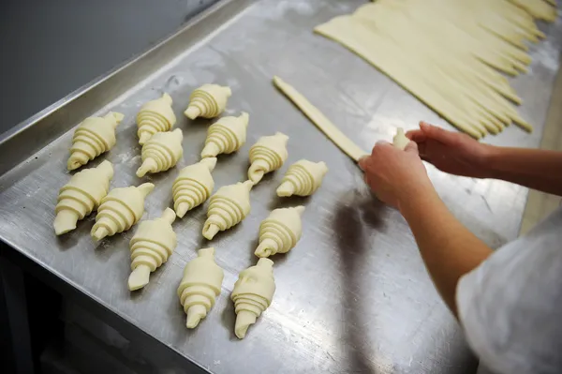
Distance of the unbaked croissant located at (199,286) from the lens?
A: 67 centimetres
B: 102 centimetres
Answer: B: 102 centimetres
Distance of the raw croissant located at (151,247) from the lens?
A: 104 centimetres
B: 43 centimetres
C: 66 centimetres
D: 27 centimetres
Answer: A: 104 centimetres
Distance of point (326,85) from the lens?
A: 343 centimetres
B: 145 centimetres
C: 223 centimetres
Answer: B: 145 centimetres
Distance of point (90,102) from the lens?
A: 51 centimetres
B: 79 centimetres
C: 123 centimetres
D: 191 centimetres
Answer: C: 123 centimetres
